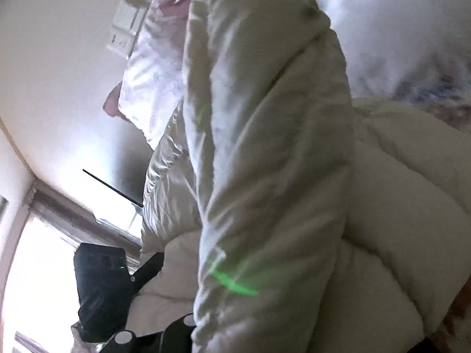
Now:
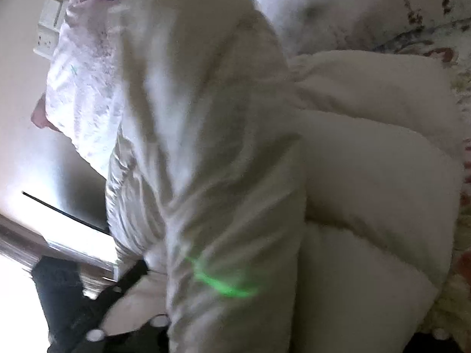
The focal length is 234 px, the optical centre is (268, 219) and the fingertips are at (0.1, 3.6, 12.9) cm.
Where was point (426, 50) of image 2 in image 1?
[455, 106]
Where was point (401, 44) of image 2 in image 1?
[435, 97]
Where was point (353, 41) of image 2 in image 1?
[394, 97]
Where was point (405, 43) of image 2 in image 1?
[438, 96]
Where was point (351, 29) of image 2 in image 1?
[393, 87]
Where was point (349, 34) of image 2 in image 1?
[392, 92]
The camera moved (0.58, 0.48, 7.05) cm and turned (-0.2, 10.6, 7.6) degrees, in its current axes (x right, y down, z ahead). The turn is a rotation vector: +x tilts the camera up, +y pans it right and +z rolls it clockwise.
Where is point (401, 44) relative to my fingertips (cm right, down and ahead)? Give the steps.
In image 1: (435, 97)
Lens distortion: too large to triangulate
Estimated depth ~ 14.3 cm
Right of the camera ~ 12.2 cm
Down from the camera ~ -16.0 cm
Offset = (right, down, depth) - fingertips = (12.2, -16.0, 14.3) - (0.1, 3.6, 12.9) = (12.1, -19.6, 1.4) cm
Between the fingers? no
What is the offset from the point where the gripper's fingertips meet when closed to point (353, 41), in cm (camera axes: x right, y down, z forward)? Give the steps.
In image 1: (394, 97)
Lens distortion: too large to triangulate
Estimated depth ~ 14.3 cm
Right of the camera ~ 7.0 cm
Down from the camera ~ -14.7 cm
Offset = (right, down, depth) - fingertips = (7.0, -14.7, 14.3) - (0.1, 3.6, 12.9) = (6.9, -18.3, 1.4) cm
Between the fingers? no
